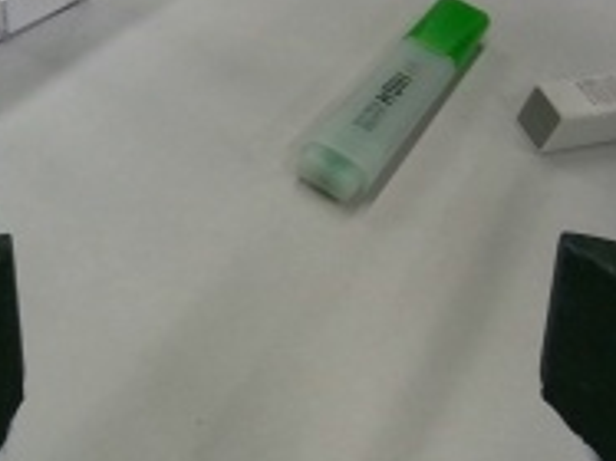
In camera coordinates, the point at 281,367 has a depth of 19 centimetres.
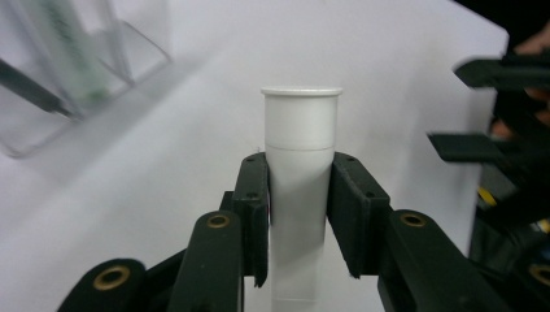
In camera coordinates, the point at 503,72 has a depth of 15 centimetres.
